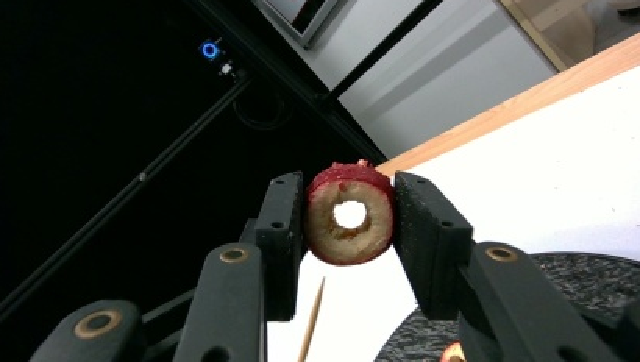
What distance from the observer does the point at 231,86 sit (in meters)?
1.375

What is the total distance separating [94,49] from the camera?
1.134 meters

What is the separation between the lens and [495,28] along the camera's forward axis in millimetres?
1194

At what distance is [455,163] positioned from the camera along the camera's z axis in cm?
38.8

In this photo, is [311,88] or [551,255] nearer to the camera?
[551,255]

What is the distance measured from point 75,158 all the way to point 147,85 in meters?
0.345

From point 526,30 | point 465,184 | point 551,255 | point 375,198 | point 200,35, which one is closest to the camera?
point 375,198

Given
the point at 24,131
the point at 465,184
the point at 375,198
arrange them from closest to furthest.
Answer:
the point at 375,198
the point at 465,184
the point at 24,131

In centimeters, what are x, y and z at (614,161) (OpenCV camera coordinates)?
(19.2, -1.3, 21.8)

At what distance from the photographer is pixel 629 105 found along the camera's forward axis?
240 mm

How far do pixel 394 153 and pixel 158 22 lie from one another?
1.169m

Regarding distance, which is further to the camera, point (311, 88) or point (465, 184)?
point (311, 88)

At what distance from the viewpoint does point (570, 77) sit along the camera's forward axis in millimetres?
344

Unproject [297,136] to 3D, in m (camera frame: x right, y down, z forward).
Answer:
(-0.097, -0.193, 1.473)

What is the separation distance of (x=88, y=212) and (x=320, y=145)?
0.896 metres

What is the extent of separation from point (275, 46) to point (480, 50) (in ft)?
2.664

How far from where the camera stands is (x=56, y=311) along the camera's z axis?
943mm

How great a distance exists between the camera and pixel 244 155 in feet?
4.366

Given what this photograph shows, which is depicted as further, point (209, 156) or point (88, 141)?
point (209, 156)

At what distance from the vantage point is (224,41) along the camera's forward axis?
53.16 inches

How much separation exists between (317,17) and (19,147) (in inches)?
44.85

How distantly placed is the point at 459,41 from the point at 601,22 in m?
0.730

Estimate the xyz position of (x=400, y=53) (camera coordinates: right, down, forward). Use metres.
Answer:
(0.333, -0.527, 1.399)
